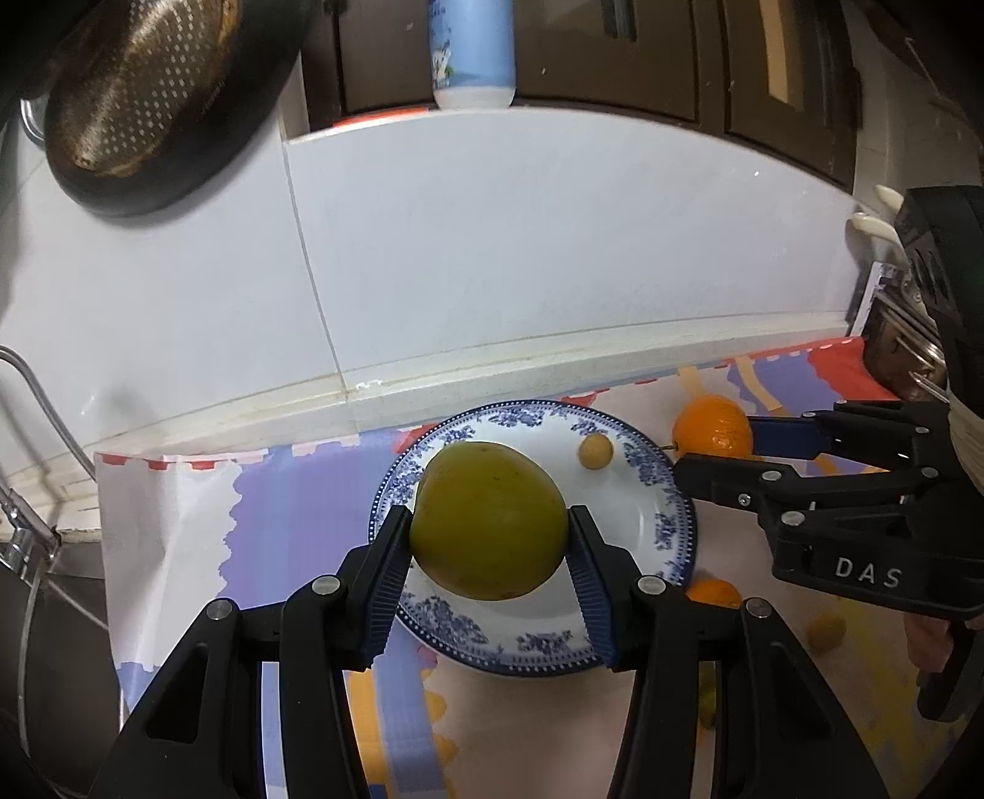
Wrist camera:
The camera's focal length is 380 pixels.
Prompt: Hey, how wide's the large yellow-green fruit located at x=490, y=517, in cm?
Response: Somewhere near 4.3 cm.

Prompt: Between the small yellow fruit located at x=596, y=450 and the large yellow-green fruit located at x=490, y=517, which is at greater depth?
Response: The small yellow fruit is the farther one.

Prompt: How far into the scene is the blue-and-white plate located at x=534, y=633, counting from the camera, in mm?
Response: I'd say 182 mm.

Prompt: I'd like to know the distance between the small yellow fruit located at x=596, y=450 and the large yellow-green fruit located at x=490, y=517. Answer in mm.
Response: roughly 194 mm

